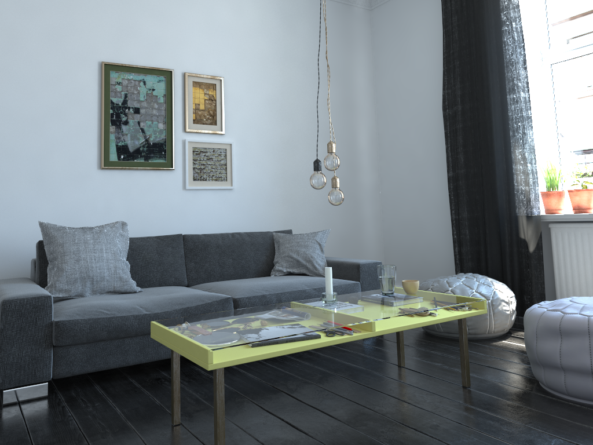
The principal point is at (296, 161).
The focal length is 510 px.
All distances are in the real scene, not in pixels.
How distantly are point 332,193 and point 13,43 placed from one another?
2.65m

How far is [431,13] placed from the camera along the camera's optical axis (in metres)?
4.73

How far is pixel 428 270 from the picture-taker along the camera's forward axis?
184 inches

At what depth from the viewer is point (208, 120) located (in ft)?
14.0

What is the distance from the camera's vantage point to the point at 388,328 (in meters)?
2.06

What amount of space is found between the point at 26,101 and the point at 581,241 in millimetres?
3979

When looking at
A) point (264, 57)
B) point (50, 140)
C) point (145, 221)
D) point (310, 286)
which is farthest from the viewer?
point (264, 57)

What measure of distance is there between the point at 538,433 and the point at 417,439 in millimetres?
445

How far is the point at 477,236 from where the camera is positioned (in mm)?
4065

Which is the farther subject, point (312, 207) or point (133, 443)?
point (312, 207)

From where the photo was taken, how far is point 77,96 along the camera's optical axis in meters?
3.73

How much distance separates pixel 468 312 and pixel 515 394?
1.30 feet

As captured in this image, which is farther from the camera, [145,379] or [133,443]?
[145,379]

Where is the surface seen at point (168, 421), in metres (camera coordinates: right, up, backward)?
(-0.52, -1.06, -2.08)

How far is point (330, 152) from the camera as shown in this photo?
2.28 meters

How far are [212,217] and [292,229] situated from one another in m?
0.79

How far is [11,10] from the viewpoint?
11.7ft

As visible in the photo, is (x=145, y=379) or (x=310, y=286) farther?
(x=310, y=286)

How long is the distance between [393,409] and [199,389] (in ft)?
3.10

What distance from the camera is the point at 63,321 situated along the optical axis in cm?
246

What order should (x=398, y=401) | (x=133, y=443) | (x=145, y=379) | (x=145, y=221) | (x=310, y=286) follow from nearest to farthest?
(x=133, y=443) → (x=398, y=401) → (x=145, y=379) → (x=310, y=286) → (x=145, y=221)

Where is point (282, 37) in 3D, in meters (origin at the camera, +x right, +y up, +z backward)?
(-0.13, 1.17, -4.79)

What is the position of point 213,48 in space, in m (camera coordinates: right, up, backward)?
(-0.71, 0.97, -4.38)
